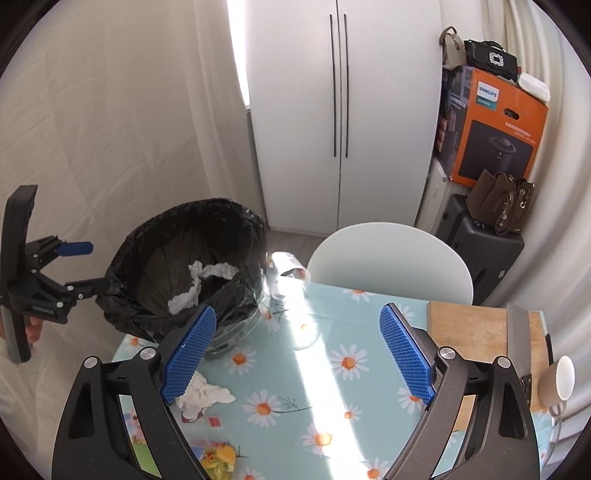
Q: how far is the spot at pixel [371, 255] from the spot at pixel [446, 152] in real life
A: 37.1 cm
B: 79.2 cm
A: B: 79.2 cm
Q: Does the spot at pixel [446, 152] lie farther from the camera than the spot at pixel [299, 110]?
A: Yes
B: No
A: B: No
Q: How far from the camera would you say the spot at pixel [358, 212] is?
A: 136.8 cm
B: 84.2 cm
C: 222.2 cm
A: A: 136.8 cm
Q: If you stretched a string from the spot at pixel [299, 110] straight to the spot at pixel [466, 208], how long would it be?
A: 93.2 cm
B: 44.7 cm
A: A: 93.2 cm
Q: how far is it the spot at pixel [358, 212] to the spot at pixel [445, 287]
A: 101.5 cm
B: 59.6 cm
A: A: 101.5 cm
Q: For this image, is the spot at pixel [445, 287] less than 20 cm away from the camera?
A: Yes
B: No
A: B: No
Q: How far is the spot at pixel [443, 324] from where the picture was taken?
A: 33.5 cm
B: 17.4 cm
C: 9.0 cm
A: A: 33.5 cm
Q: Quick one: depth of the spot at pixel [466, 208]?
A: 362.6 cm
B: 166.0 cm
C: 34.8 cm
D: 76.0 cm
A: D: 76.0 cm
